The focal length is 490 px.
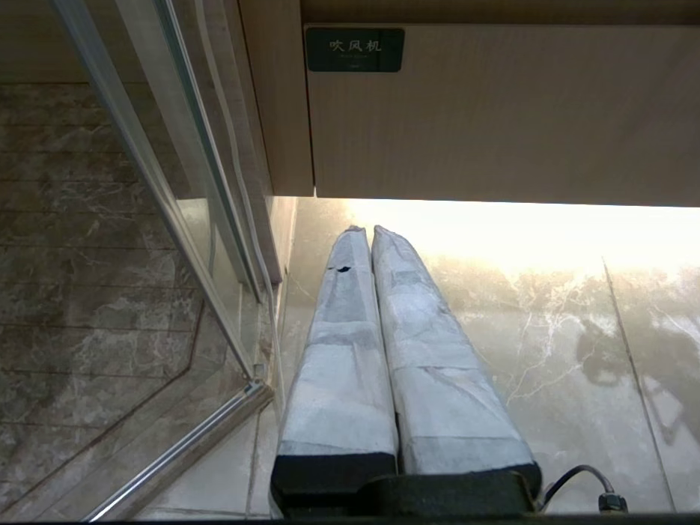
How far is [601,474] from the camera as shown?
27.92 inches

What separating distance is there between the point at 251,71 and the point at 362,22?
5.09 inches

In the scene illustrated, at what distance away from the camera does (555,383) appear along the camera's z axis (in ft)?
2.554

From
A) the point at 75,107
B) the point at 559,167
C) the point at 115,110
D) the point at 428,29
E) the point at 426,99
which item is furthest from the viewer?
the point at 75,107

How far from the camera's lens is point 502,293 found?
33.91 inches

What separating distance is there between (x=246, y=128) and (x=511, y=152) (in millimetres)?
326

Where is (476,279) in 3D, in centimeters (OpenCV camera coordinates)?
(22.2, 3.1, 87.5)

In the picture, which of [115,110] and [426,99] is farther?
[426,99]

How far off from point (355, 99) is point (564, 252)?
547mm

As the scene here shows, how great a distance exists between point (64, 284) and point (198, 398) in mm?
326

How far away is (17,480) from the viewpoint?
637 mm

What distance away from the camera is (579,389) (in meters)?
0.775

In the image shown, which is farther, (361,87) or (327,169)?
(327,169)

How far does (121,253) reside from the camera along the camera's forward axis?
2.786ft

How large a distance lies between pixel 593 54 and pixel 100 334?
2.487 ft

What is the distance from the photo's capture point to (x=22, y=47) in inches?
40.10

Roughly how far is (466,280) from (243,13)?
0.575m

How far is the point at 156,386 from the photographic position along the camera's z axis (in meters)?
0.711

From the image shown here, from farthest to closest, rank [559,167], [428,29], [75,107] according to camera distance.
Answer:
[75,107], [559,167], [428,29]

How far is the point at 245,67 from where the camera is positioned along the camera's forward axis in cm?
49.7

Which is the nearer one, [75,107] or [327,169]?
[327,169]

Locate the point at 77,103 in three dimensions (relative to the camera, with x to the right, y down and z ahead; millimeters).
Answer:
(-606, -353, 1062)

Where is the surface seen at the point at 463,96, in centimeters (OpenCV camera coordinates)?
(12.4, -18.2, 54.9)
